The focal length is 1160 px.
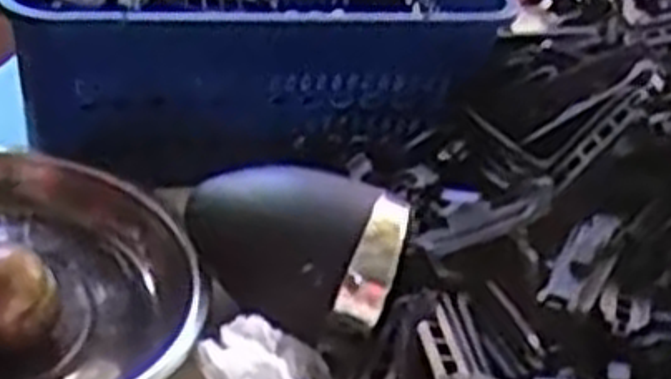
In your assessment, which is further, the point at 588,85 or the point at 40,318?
the point at 588,85

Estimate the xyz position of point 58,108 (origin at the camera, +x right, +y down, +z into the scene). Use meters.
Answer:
(-0.130, -0.038, 0.535)

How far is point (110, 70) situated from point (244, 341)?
0.15 meters

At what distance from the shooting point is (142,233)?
48.0 cm

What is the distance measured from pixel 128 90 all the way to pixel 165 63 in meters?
0.02

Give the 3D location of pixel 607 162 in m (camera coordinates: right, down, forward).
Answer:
(0.115, -0.012, 0.503)

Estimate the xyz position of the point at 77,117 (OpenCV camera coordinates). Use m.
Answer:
(-0.121, -0.034, 0.535)

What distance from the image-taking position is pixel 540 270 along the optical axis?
1.542ft

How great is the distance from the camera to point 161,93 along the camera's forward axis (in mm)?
540

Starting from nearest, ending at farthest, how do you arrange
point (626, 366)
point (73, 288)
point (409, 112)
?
1. point (626, 366)
2. point (73, 288)
3. point (409, 112)

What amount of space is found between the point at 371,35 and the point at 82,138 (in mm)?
146

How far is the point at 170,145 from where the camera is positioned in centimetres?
56.3

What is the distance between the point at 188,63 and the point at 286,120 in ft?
0.21

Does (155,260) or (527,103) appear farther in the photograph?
(527,103)

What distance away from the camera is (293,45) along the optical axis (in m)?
0.54

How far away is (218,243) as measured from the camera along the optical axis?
482mm

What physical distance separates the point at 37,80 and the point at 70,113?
22 mm

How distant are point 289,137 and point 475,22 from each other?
106mm

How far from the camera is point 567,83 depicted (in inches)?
21.64

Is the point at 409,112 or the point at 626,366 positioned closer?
the point at 626,366

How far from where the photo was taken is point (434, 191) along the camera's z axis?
1.658ft

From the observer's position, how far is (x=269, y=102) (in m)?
0.56

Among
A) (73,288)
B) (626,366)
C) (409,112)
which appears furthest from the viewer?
(409,112)
